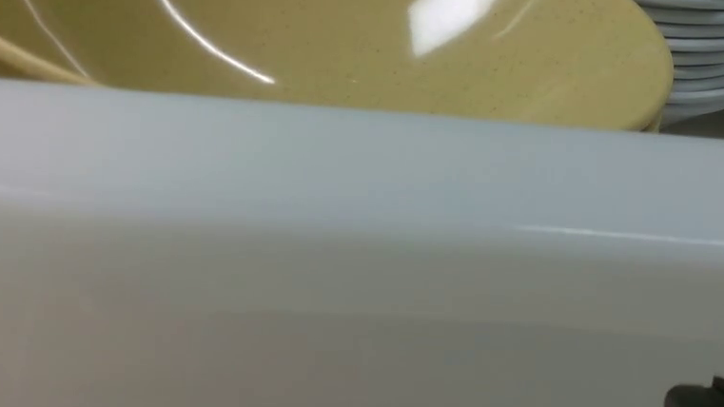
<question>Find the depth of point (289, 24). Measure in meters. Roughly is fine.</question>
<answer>0.35 meters</answer>
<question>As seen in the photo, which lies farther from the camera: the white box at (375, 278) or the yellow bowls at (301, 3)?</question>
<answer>the yellow bowls</answer>
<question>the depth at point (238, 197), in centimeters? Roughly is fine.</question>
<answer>12 centimeters</answer>
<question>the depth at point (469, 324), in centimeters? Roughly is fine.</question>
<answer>14 centimeters</answer>
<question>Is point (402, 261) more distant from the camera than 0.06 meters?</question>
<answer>yes</answer>
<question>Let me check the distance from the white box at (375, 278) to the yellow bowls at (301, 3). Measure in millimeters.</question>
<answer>248 millimeters</answer>
